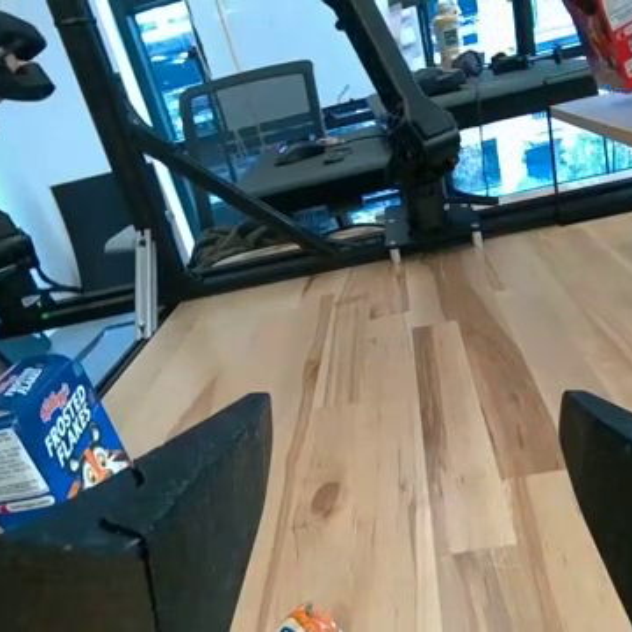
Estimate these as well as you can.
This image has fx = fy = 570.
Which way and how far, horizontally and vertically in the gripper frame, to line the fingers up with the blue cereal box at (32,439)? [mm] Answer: Shift 187 millimetres left and 109 millimetres down.
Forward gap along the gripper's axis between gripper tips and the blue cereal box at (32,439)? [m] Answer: 0.158 metres ahead.
